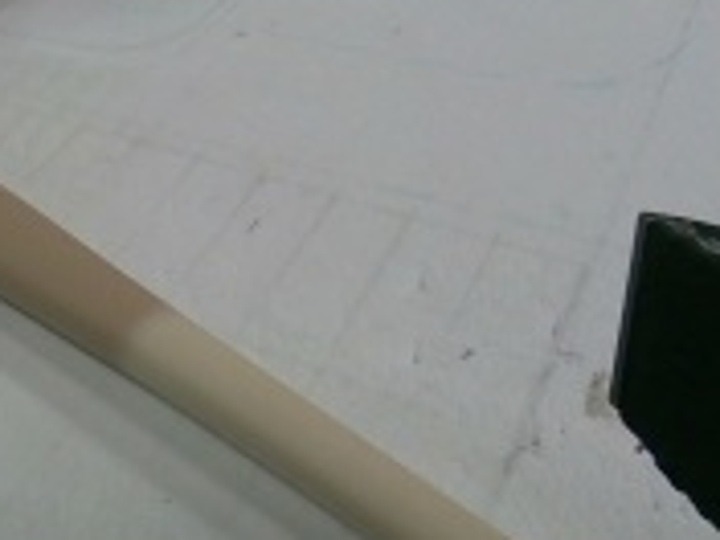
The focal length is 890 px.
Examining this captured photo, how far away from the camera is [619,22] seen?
0.26 metres

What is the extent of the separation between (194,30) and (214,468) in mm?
154

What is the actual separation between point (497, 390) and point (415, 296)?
2.8 cm

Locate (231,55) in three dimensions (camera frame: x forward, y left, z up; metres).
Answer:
(0.261, 0.039, 0.064)

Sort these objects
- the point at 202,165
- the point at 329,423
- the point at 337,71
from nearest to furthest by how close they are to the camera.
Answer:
the point at 329,423, the point at 202,165, the point at 337,71

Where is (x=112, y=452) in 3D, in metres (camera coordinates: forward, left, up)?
(0.171, 0.049, -0.036)

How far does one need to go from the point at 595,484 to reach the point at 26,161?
16.0cm

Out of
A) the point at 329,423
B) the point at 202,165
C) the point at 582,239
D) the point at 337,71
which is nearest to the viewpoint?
the point at 329,423

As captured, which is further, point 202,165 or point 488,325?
point 202,165

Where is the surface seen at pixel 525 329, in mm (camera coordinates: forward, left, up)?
(190, -32, -12)

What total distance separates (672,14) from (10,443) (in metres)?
0.21

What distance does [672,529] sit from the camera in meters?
0.16

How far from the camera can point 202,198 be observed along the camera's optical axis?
0.718ft

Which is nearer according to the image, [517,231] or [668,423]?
[668,423]

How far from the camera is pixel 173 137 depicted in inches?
9.29

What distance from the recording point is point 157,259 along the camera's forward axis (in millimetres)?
205

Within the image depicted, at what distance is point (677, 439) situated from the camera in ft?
0.33

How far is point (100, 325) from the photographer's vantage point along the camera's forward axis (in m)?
0.18

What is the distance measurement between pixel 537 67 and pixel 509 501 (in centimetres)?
12.9

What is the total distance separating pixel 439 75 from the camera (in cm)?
25.0

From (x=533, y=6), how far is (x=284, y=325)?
0.14m

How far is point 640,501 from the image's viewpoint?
0.17 metres
